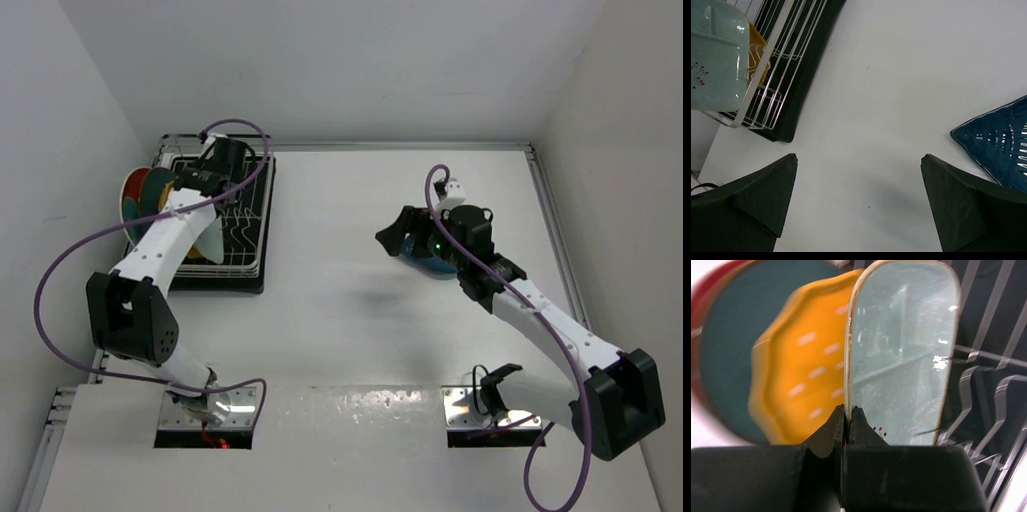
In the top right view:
[INFO] the leaf-shaped plate at pixel (1000, 147) offset left or right: Right by 18.3 cm
[INFO] TCP to the leaf-shaped plate at pixel (1000, 147) along tool axis: 7.2 cm
